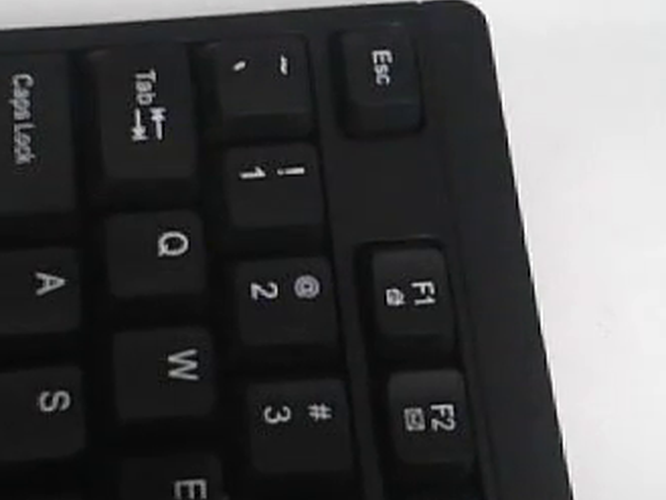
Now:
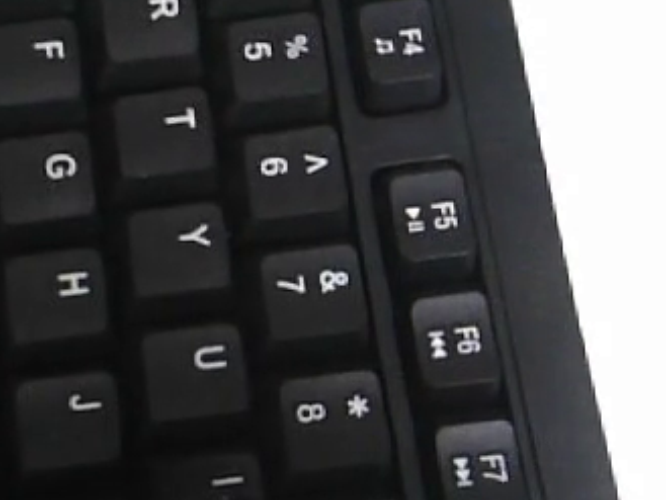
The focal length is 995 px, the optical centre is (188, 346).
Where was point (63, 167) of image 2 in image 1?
out of view
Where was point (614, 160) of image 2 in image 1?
out of view
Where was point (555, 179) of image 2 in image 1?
out of view
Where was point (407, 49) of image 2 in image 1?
out of view
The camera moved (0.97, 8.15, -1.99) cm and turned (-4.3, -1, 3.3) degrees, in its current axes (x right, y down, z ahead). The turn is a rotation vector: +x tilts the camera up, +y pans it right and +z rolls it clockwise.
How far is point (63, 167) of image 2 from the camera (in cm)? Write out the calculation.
Same point in image 1: out of view, so can't triangulate
Depth ≈ 15.3 cm
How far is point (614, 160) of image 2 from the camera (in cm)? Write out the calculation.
Same point in image 1: out of view, so can't triangulate
Depth ≈ 17.3 cm
